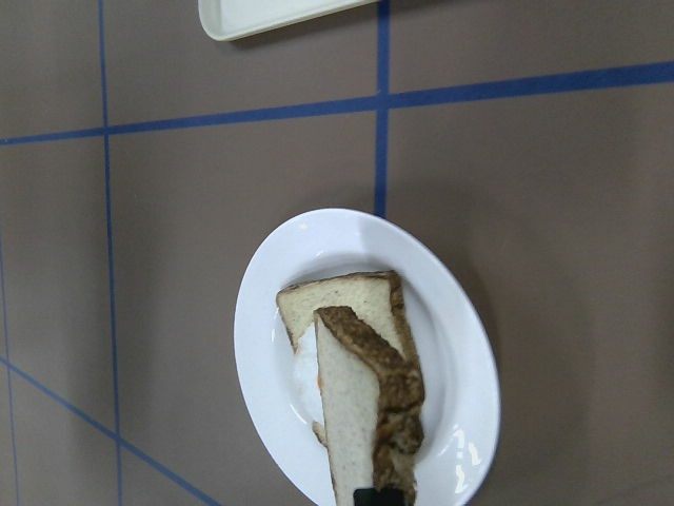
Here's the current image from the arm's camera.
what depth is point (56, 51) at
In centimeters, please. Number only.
65.4
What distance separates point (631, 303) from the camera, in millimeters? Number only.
256
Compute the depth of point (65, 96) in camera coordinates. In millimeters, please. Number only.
649
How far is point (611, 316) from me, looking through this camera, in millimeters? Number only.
263
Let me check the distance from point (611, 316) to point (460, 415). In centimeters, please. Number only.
10.4
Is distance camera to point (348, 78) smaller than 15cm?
no
